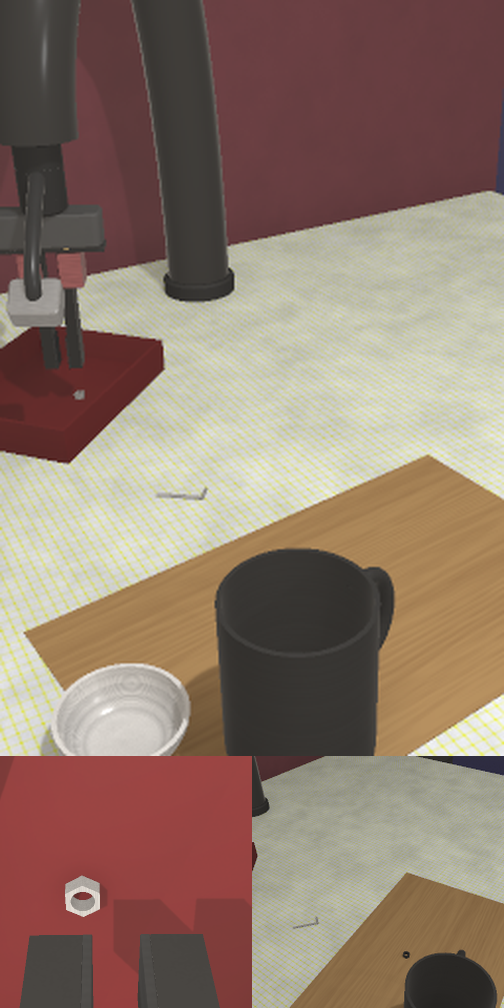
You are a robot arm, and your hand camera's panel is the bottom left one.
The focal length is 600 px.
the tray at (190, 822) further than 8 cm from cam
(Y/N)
Y
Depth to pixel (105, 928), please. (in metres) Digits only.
0.181
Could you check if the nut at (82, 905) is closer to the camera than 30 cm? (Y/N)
Y
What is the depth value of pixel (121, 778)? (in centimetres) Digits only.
15.3
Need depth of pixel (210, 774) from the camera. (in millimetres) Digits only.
153
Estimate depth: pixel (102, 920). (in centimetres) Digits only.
17.9
